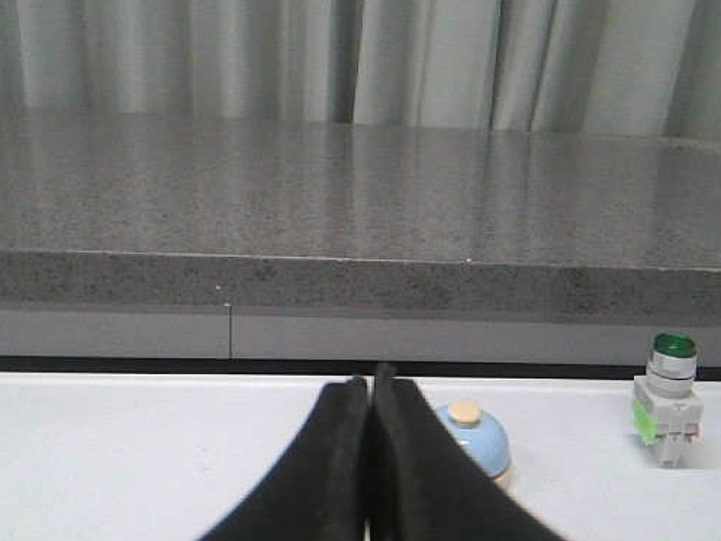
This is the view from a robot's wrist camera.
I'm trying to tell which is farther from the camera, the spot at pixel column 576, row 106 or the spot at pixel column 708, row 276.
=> It's the spot at pixel column 576, row 106.
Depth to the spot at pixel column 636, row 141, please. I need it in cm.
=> Its depth is about 109cm.
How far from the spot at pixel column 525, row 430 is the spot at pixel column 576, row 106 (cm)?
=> That's roughly 81cm.
